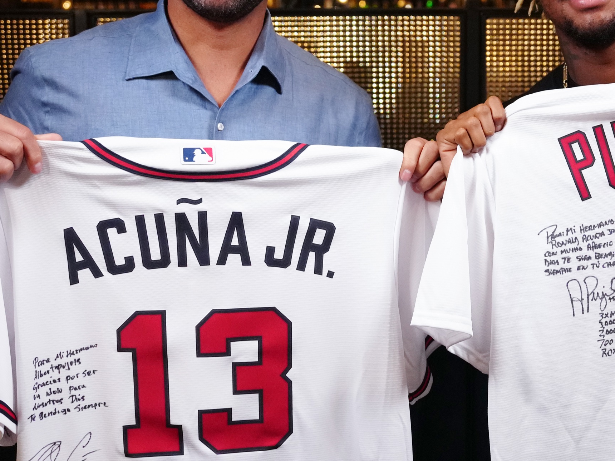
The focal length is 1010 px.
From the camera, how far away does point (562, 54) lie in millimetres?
2246

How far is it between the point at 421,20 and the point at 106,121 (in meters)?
1.15

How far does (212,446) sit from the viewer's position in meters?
1.51

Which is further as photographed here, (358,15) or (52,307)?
(358,15)

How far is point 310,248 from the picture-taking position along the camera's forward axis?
5.05ft

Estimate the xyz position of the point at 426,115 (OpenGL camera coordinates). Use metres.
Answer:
(0.32, 0.31, -2.70)

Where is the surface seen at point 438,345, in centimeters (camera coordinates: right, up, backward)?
(24, -21, -181)

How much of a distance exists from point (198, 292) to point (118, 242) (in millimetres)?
137

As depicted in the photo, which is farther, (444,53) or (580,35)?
(444,53)

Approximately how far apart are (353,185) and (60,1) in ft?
24.2

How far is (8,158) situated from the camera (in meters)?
1.52

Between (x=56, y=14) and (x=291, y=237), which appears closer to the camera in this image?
(x=291, y=237)

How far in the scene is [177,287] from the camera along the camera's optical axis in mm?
1537

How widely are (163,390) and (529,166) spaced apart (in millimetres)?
640

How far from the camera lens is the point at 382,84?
271 centimetres

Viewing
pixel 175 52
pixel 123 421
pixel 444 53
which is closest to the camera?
pixel 123 421

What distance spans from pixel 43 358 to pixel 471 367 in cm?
90

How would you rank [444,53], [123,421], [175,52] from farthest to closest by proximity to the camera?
[444,53] > [175,52] > [123,421]

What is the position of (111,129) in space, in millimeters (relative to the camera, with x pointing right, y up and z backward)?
(-326, 170, -1777)

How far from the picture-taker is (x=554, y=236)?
1500 millimetres

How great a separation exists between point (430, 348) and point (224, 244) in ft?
1.27

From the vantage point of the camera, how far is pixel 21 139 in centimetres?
152

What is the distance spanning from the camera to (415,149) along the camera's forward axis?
153 cm
